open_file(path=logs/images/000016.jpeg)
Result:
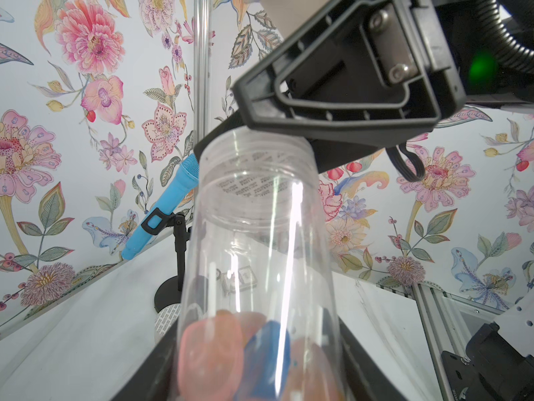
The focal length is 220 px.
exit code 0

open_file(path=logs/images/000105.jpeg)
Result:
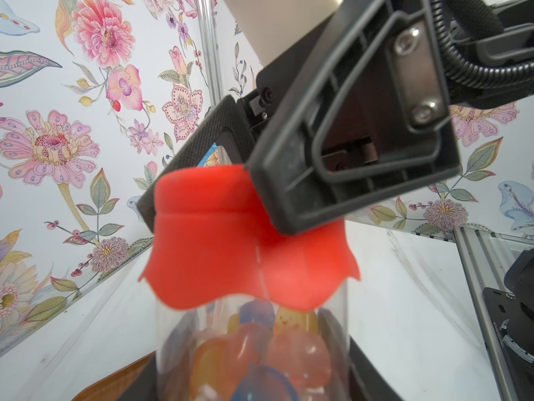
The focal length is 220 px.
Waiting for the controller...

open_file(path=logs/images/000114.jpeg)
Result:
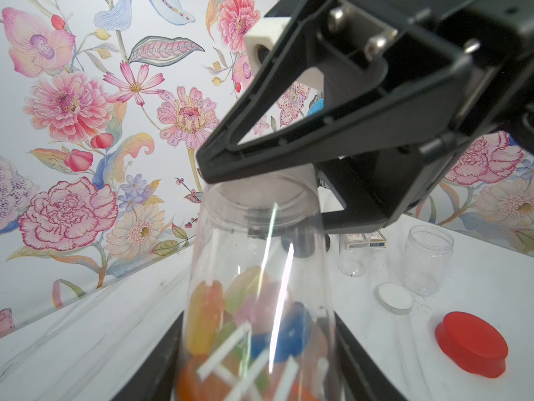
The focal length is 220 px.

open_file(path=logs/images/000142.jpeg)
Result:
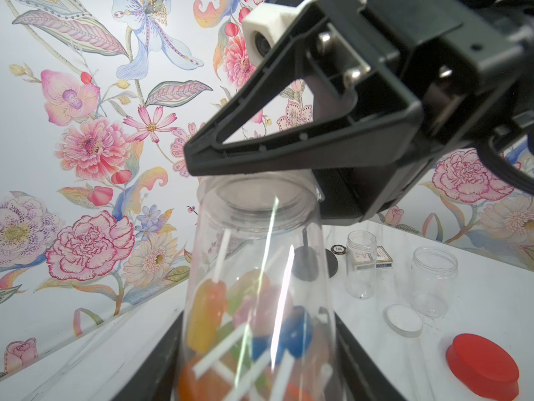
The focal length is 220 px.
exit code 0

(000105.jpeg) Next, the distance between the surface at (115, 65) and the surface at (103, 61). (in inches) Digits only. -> 1.0
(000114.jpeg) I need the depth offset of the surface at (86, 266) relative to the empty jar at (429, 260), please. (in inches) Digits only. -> 3.1
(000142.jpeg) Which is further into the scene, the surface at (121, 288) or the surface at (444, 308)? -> surface at (121, 288)
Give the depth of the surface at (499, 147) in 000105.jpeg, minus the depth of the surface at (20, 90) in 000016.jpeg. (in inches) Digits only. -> 6.5
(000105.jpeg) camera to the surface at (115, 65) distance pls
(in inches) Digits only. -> 19.7
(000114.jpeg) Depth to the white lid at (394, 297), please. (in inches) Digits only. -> 15.8
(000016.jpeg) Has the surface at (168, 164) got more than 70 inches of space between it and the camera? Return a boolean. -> False
